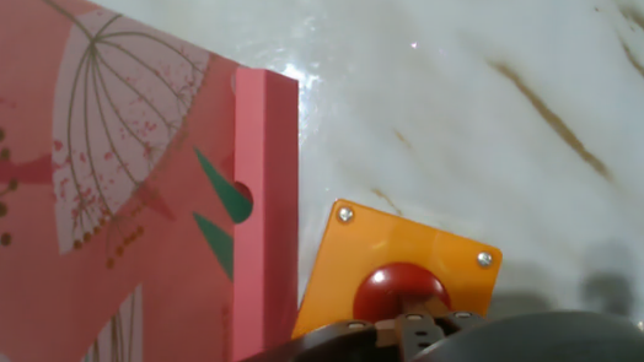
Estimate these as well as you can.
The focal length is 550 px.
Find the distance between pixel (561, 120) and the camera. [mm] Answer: 310
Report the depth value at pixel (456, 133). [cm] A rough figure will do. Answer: 31
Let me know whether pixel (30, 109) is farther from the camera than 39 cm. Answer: Nope
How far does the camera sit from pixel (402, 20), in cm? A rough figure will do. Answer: 31
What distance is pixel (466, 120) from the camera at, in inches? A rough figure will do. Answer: 12
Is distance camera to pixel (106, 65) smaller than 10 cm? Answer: Nope
